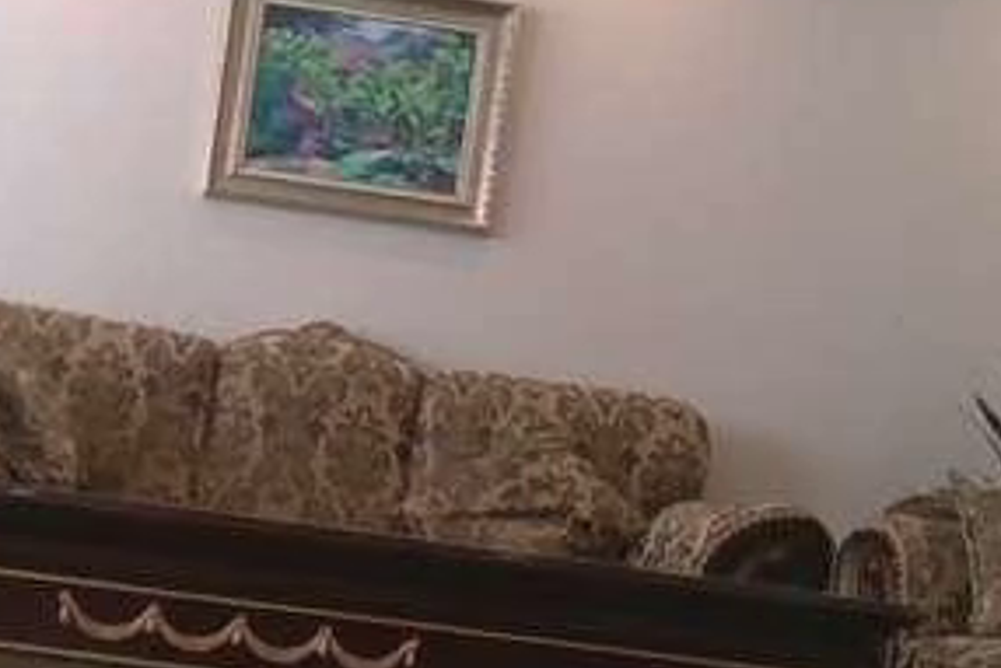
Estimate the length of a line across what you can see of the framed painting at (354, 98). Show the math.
Real span ~ 77.2 cm
Opposite edges: (225, 80), (502, 119)
Span in pixels = sqrt((502 - 225)**2 + (119 - 80)**2) = 280 px
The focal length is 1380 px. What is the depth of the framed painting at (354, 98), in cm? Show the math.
Depth = focal length * real span / span in pixels = 1380 * 77.2 / 280 = 380.5 cm
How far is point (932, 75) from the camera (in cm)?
382.9
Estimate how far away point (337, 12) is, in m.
3.776
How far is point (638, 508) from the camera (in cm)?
344.4
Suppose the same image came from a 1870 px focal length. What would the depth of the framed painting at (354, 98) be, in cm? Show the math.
Depth = focal length * real span / span in pixels = 1870 * 77.2 / 280 = 515.6 cm
